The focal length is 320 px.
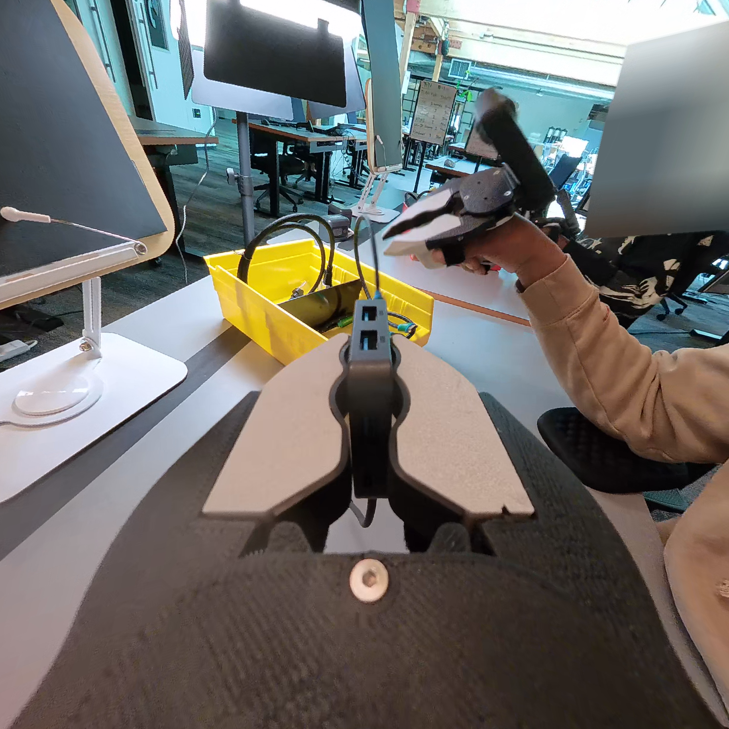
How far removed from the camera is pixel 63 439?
33.0 cm

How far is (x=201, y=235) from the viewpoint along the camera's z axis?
263.9 cm

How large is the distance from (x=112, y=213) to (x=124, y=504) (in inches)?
11.00

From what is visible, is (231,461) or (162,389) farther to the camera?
(162,389)

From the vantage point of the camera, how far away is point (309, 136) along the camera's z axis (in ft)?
9.297

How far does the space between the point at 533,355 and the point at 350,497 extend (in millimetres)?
611

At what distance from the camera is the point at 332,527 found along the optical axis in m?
0.304

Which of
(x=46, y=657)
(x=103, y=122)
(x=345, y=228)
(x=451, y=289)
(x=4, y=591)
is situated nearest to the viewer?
(x=46, y=657)

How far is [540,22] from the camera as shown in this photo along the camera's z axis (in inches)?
173.56

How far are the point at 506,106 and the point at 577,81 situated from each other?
6842 millimetres

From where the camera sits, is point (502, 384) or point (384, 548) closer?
point (384, 548)

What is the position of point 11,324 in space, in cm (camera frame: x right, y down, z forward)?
(-157.9, -18.0, 148.1)

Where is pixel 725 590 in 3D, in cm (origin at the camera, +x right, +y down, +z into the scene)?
(30.8, 19.2, 26.8)

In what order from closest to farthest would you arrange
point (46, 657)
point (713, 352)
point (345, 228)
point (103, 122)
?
point (46, 657) < point (103, 122) < point (713, 352) < point (345, 228)

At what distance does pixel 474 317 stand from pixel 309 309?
1.216 feet

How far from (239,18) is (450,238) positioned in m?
0.338

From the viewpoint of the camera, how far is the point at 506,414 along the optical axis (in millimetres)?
87

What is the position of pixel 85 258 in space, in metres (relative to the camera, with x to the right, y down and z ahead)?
(-0.252, -0.096, 0.297)

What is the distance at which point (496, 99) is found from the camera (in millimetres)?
261

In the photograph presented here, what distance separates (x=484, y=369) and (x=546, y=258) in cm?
22.7

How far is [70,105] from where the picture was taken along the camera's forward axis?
0.293 meters

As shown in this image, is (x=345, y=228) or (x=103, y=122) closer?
(x=103, y=122)

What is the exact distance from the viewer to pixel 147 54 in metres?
3.980
